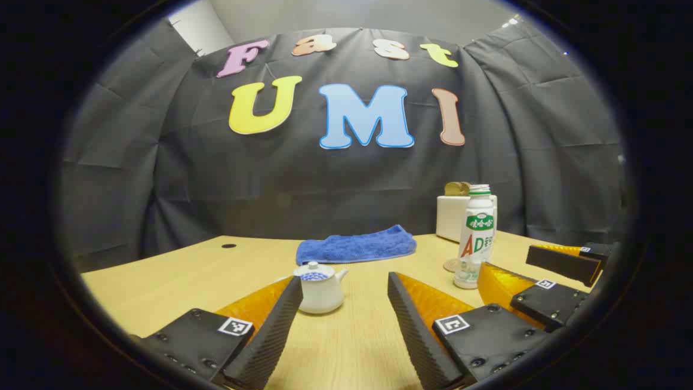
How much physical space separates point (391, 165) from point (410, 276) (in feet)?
1.618

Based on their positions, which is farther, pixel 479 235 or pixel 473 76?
pixel 473 76

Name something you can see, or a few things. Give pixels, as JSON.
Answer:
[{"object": "table", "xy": [168, 280]}]

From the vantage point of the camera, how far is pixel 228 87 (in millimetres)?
711

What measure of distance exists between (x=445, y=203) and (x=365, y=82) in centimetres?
68.0

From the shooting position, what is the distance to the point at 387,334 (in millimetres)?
194

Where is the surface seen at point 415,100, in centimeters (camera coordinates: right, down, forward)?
(31.5, -48.9, 73.8)

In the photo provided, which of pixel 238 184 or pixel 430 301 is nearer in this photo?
pixel 430 301

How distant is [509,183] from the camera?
2.192 feet

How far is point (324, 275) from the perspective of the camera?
0.869 feet

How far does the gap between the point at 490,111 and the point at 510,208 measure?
1.872 feet

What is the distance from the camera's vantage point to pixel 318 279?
25.5 centimetres

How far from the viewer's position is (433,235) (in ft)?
2.414

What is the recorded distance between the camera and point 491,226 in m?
0.261

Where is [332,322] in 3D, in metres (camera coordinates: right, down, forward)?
(-0.022, 0.222, 0.233)

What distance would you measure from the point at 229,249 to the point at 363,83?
950 millimetres

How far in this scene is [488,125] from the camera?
2.334 ft
